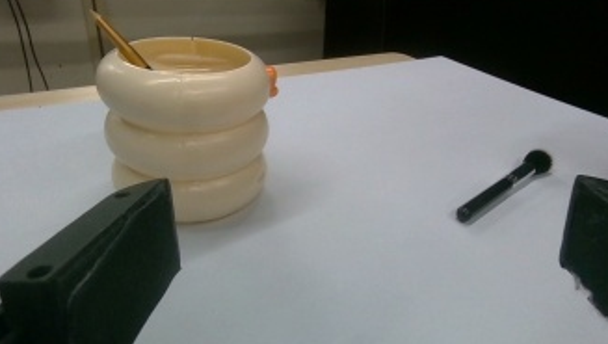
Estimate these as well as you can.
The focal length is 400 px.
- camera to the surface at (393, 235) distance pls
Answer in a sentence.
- The camera is separated from the surface at (393, 235) by 28 centimeters.
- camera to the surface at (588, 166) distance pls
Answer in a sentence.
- The camera is separated from the surface at (588, 166) by 39 centimeters.
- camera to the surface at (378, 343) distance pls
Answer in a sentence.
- The camera is separated from the surface at (378, 343) by 20 centimeters.
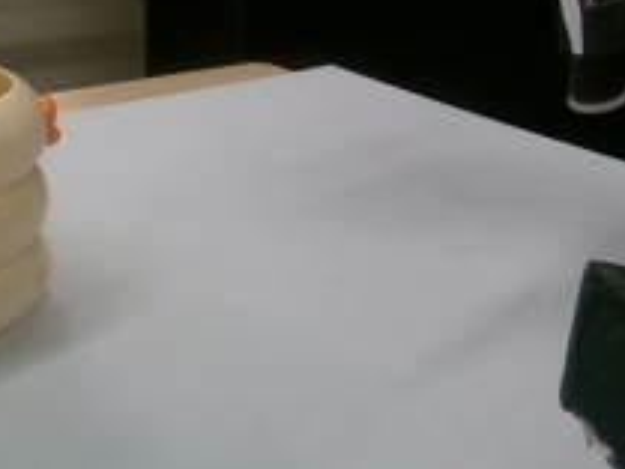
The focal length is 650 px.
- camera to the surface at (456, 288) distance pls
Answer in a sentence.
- The camera is separated from the surface at (456, 288) by 36 centimeters.
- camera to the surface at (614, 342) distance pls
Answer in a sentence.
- The camera is separated from the surface at (614, 342) by 8 centimeters.
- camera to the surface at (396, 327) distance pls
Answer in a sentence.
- The camera is separated from the surface at (396, 327) by 32 centimeters.
